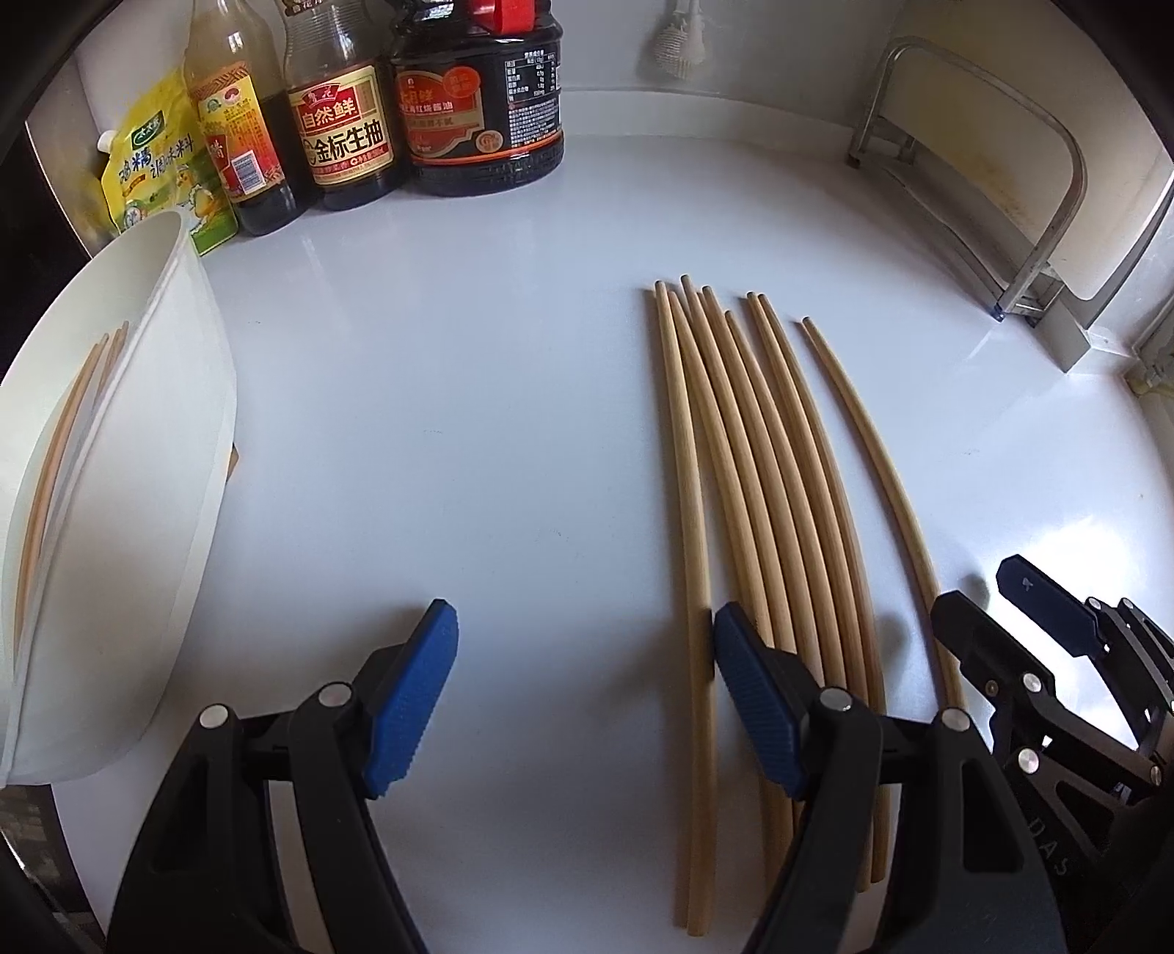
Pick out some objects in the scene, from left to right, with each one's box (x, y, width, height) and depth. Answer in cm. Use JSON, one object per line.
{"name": "wooden chopstick", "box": [656, 282, 61, 654], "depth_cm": 10.0}
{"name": "wooden chopstick", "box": [668, 292, 125, 591], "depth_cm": 9.5}
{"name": "wooden chopstick", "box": [750, 294, 142, 590], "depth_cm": 14.0}

